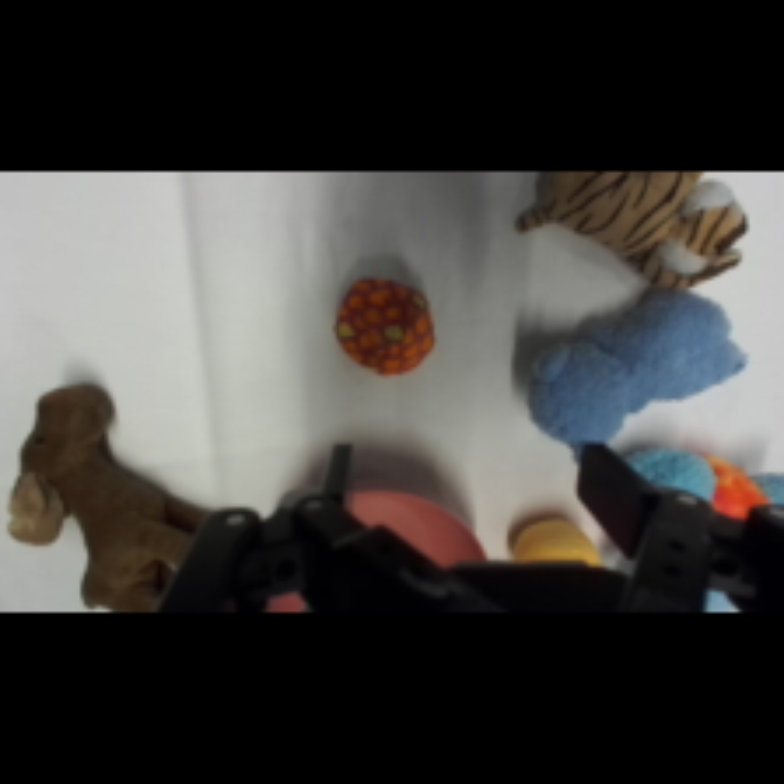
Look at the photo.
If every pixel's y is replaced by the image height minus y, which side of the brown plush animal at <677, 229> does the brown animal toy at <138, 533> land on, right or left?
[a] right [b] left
b
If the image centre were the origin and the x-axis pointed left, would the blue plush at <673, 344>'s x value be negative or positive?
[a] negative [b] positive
a
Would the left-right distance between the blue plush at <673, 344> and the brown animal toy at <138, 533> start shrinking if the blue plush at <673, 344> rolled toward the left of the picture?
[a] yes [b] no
a
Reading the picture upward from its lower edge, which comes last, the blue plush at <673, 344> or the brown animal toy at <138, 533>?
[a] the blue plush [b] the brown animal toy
a
